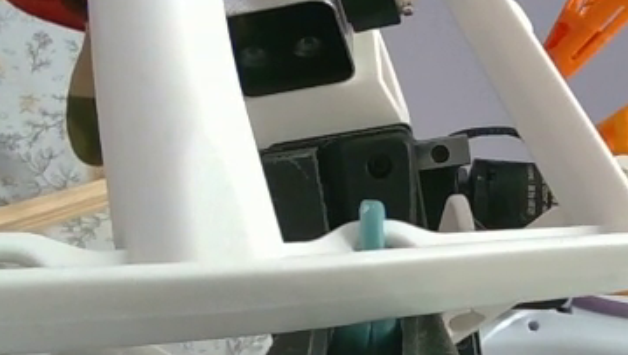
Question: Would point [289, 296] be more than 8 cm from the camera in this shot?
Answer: Yes

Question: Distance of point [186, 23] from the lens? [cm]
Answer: 13.9 cm

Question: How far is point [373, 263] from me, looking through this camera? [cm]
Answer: 10.9 cm

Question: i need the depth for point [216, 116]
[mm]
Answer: 128 mm

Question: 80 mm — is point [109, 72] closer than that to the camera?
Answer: No

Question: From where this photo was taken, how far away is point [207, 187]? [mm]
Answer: 118 mm

